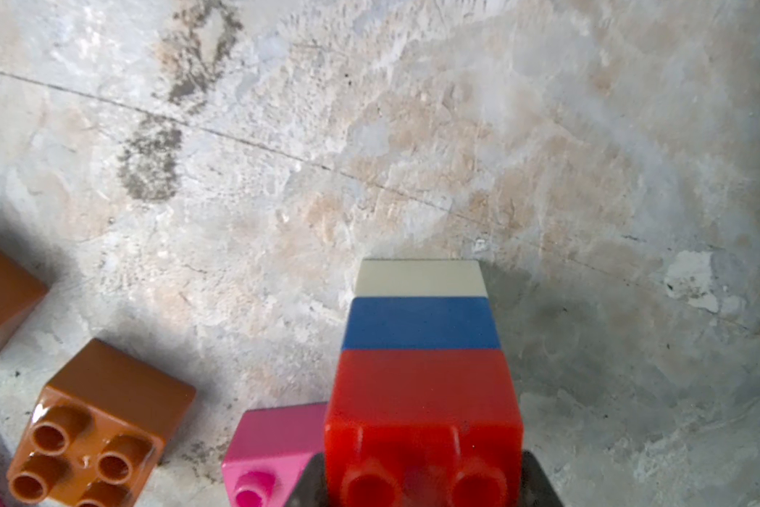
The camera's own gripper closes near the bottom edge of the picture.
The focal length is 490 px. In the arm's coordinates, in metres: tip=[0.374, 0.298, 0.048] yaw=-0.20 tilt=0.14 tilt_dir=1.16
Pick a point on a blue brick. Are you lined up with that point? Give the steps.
Blue brick: at (388, 323)
Going straight down, the gripper lands at: (417, 477)
Gap right in the image ≈ -0.006 m
Gap up in the image ≈ 0.022 m
Image right, in the arm's axes = (cos(yaw), sin(yaw)) = (cos(-0.20), sin(-0.20)) = (0.980, -0.199)
Image up, in the arm's axes = (-sin(yaw), cos(yaw)) = (0.199, 0.980)
Move = gap right * image right + gap up * image up = -0.006 * (0.980, -0.199) + 0.022 * (0.199, 0.980) = (-0.002, 0.023) m
New position = tip + move = (0.374, 0.298) + (-0.002, 0.023) = (0.372, 0.321) m
Distance to move = sqrt((-0.002)^2 + 0.023^2) = 0.023 m
Lined up (within 0.02 m)? 0.023 >= 0.02, so no
